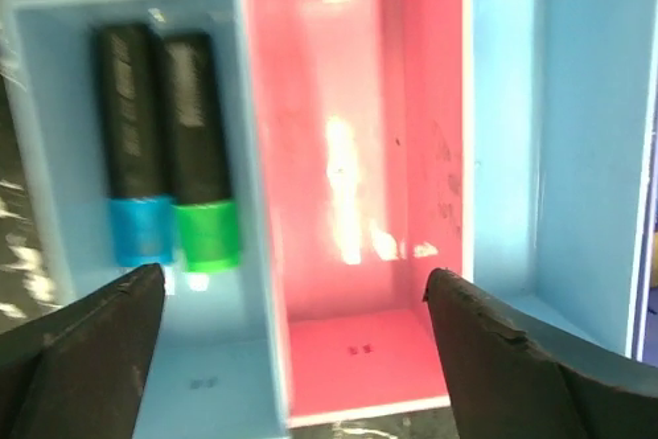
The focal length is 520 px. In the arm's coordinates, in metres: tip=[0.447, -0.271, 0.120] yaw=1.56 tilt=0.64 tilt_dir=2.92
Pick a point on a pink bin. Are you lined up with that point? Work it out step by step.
Pink bin: at (361, 64)
Going straight down, the gripper lands at: (280, 236)
Offset right in the picture ≈ 0.044 m
Offset up in the picture ≈ 0.062 m
Picture right, in the arm's axes = (cos(yaw), sin(yaw)) = (cos(1.56), sin(1.56)) = (0.011, 1.000)
Picture up, in the arm's axes = (-sin(yaw), cos(yaw)) = (-1.000, 0.011)
Move = offset right · picture right + offset up · picture up = 0.044 · (0.011, 1.000) + 0.062 · (-1.000, 0.011) = (-0.062, 0.045) m
Target = tip + move = (0.447, -0.271) + (-0.062, 0.045) = (0.385, -0.226) m
Distance to move = √((-0.062)² + 0.045²) = 0.077 m
Lined up (within 0.02 m)? 0.077 ≥ 0.02, so no
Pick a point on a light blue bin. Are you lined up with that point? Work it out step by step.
Light blue bin: at (567, 28)
Going straight down, the gripper lands at: (280, 236)
Offset right in the picture ≈ 0.135 m
Offset up in the picture ≈ 0.079 m
Picture right, in the arm's axes = (cos(yaw), sin(yaw)) = (cos(1.56), sin(1.56)) = (0.011, 1.000)
Picture up, in the arm's axes = (-sin(yaw), cos(yaw)) = (-1.000, 0.011)
Move = offset right · picture right + offset up · picture up = 0.135 · (0.011, 1.000) + 0.079 · (-1.000, 0.011) = (-0.078, 0.136) m
Target = tip + move = (0.447, -0.271) + (-0.078, 0.136) = (0.369, -0.135) m
Distance to move = √((-0.078)² + 0.136²) = 0.157 m
Lined up (within 0.02 m)? 0.157 ≥ 0.02, so no
